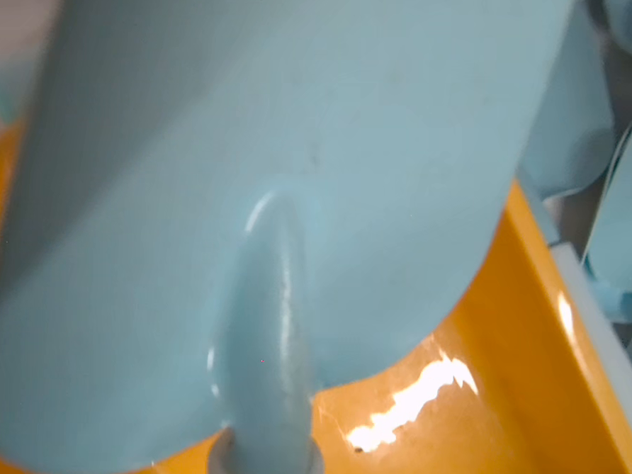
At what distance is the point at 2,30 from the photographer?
17.5 cm

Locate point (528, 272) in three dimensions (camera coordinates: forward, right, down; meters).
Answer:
(0.134, 0.055, 0.009)

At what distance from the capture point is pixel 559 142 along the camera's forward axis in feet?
0.632

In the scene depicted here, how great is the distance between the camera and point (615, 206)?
189 millimetres

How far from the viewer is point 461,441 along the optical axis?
8.02 inches

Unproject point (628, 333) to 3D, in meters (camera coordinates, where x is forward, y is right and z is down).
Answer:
(0.201, 0.120, 0.035)

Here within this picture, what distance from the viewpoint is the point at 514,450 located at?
206 mm

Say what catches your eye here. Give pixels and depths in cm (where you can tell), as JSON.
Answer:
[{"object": "light blue shovel", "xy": [288, 91]}, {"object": "orange box", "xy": [525, 466], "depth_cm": 20.7}]

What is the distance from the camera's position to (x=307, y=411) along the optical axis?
6.7 cm

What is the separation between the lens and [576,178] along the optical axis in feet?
0.634

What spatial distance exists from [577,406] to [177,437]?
12.4cm

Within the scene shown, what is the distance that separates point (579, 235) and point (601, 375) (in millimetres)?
81

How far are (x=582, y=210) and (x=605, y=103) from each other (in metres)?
0.038

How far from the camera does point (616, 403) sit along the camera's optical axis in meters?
0.134
